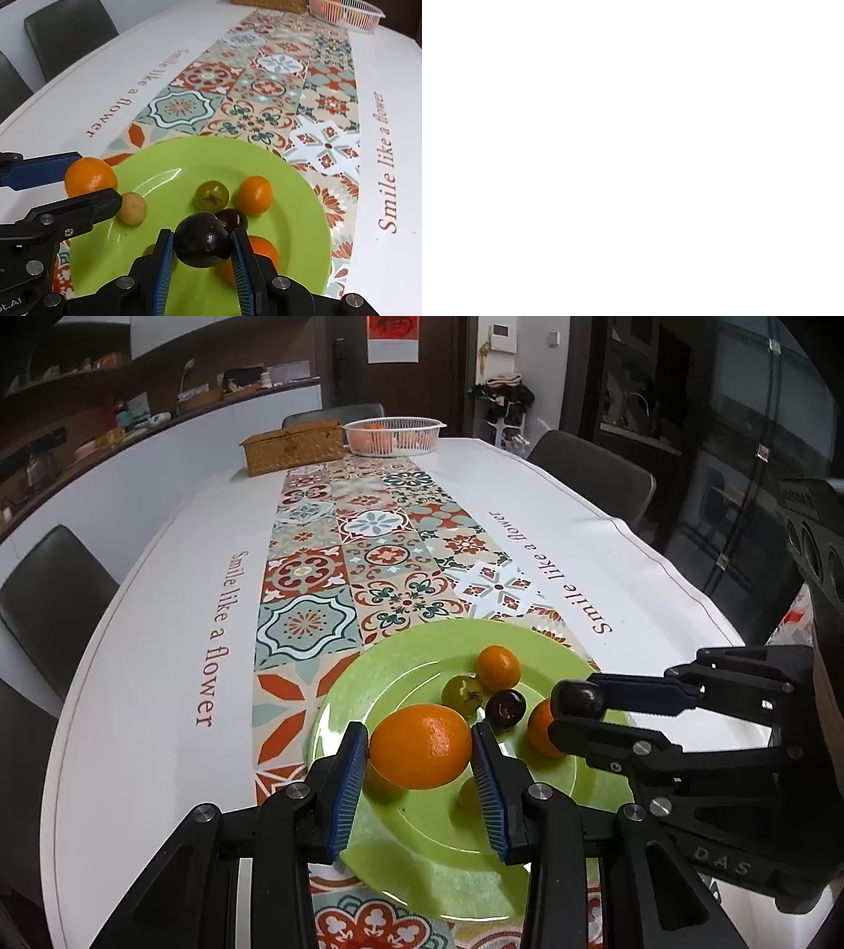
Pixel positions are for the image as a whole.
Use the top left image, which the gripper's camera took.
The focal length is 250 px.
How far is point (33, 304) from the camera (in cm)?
6.3
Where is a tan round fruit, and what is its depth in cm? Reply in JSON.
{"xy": [132, 209], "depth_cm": 20.4}
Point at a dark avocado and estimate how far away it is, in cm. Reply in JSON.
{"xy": [203, 240], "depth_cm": 10.8}
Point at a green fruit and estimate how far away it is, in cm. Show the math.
Position in the image: (211, 193)
Endpoints: (194, 193), (229, 199)
Size in the image = sqrt((229 - 194)^2 + (199 - 193)^2) = 36 px
True size: about 3.0 cm
Distance from the camera = focal length * true size / size in the image = 250 * 3.0 / 36 = 20.8 cm
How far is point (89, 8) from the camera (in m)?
0.813
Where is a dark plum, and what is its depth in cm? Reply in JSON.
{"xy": [235, 218], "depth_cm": 18.6}
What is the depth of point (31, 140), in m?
0.325
